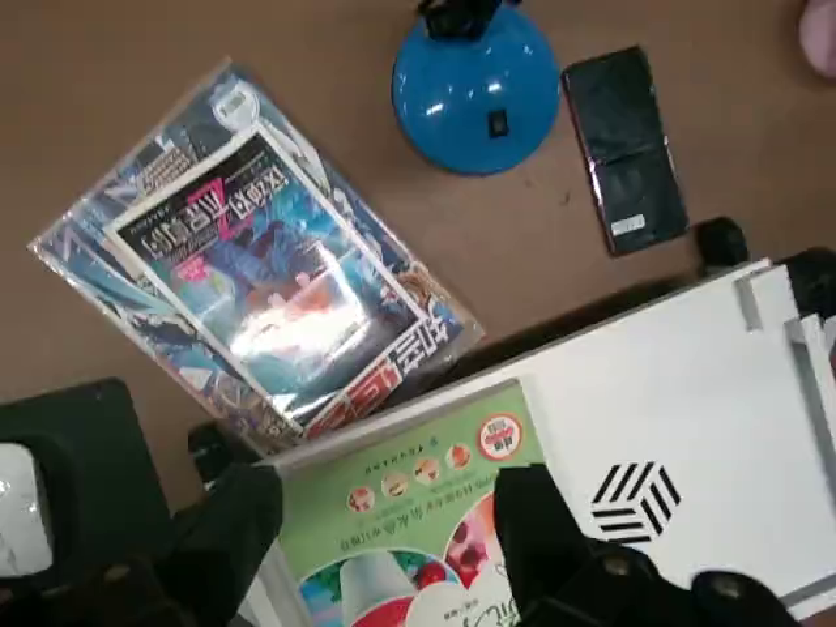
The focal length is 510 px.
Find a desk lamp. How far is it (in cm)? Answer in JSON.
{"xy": [474, 77], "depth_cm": 41.6}
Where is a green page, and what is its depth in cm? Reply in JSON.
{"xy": [389, 545], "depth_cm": 31.1}
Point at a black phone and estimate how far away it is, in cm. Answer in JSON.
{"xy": [610, 92], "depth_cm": 42.9}
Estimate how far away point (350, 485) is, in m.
0.306
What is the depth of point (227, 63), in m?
0.395
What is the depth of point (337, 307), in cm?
41.2
